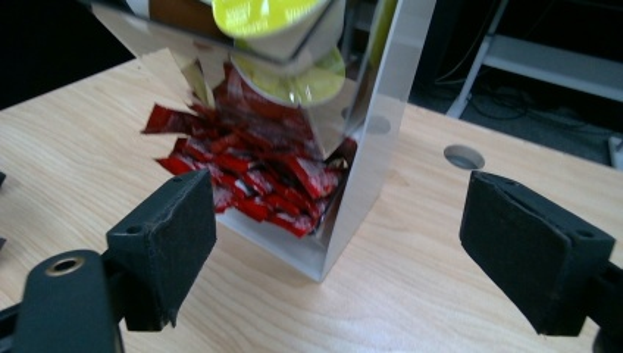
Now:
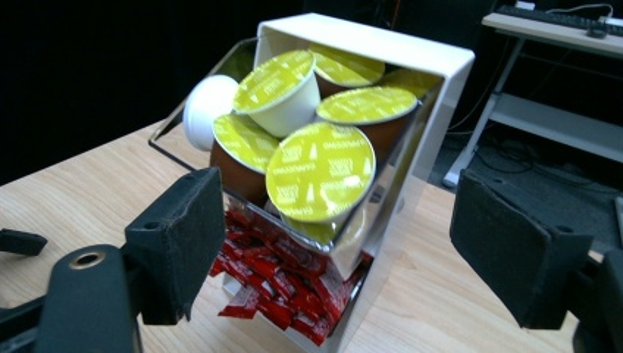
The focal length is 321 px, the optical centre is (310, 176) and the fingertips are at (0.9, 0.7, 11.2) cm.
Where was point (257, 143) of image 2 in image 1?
out of view
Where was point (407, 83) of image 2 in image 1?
out of view
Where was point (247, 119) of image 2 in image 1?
out of view
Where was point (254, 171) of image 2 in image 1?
[199, 2]
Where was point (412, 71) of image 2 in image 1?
out of view
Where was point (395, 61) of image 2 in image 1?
out of view
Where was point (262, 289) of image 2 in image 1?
[235, 188]
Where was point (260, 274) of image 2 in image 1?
[232, 171]
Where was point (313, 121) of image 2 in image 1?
out of view
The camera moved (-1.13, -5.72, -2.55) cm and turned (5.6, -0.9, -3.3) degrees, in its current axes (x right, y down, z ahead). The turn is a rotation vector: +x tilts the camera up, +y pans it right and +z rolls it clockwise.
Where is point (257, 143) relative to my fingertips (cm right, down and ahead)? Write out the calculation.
Match in image 1: out of view, so can't triangulate
Estimated depth ≈ 17.5 cm
Right of the camera = (x - centre x) * depth / focal length = (257 - 310) * 17.5 / 321 = -2.9 cm
Down from the camera = (y - centre y) * depth / focal length = (143 - 176) * 17.5 / 321 = -1.8 cm
From the fingertips = (right, down, depth) - fingertips = (-2.9, -1.8, 17.5) - (0.9, 0.7, 11.2) = (-3.8, -2.5, 6.3) cm
Is that point where the fingertips would close? no
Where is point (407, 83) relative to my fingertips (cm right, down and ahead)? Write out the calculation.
Match in image 1: out of view, so can't triangulate
Estimated depth ≈ 19.9 cm
Right of the camera = (x - centre x) * depth / focal length = (407 - 310) * 19.9 / 321 = 6.0 cm
Down from the camera = (y - centre y) * depth / focal length = (83 - 176) * 19.9 / 321 = -5.8 cm
From the fingertips = (right, down, depth) - fingertips = (6.0, -5.8, 19.9) - (0.9, 0.7, 11.2) = (5.1, -6.5, 8.7) cm
Is that point where the fingertips would close? no
